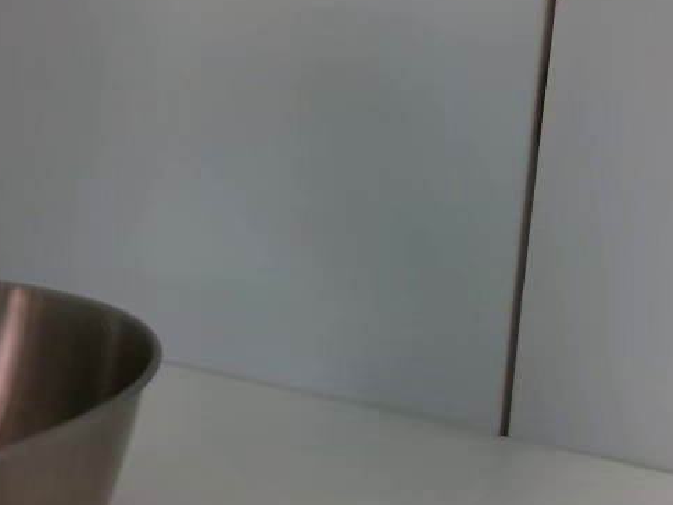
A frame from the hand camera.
Operator: what depth is the surface at (332,333) at
Tell me briefly.
Robot: About 501 mm.
Operator: What's the distance from my viewpoint to the surface at (576,132)? Tell me briefly.
Robot: Estimated at 420 mm.
Operator: Which is the more faraway one, the surface at (54,501) or the surface at (637,176)? Answer in a sentence.
Robot: That would be the surface at (637,176).
